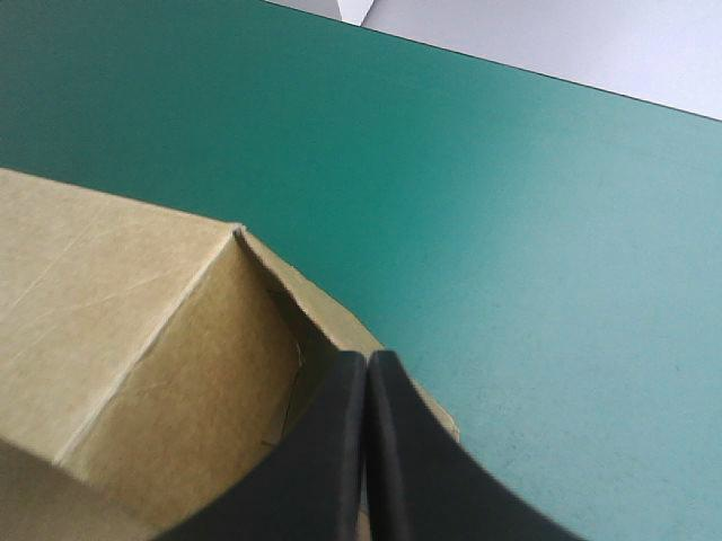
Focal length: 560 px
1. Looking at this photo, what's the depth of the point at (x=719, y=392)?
13.6 inches.
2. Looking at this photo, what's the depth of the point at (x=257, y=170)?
19.5 inches.
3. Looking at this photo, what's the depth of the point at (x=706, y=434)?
13.2 inches.
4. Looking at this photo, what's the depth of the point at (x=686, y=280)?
15.1 inches.
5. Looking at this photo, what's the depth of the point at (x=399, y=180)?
18.3 inches.
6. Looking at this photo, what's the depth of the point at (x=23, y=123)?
22.6 inches.
